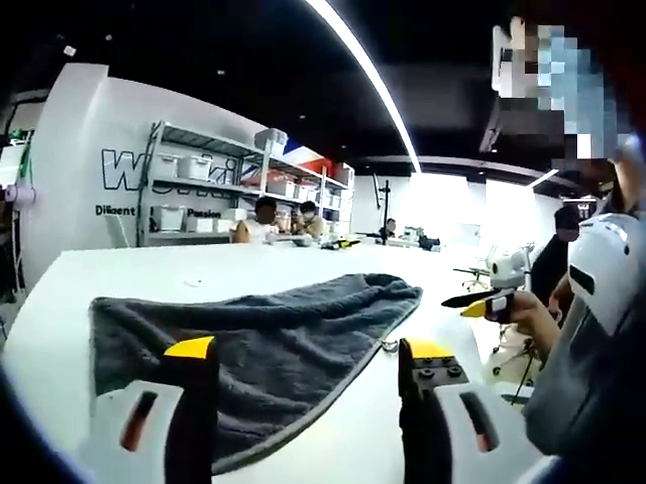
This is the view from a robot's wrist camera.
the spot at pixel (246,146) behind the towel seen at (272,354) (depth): 2.22 metres.
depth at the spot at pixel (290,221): 3.28 metres.
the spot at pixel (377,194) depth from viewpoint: 2.25 metres.
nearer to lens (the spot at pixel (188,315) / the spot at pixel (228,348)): The spot at pixel (228,348).
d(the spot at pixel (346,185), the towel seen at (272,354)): 5.46 metres.
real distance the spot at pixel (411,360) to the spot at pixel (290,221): 3.25 metres.
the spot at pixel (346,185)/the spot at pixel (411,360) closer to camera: The spot at pixel (411,360).
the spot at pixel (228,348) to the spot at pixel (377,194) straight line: 2.27 metres.
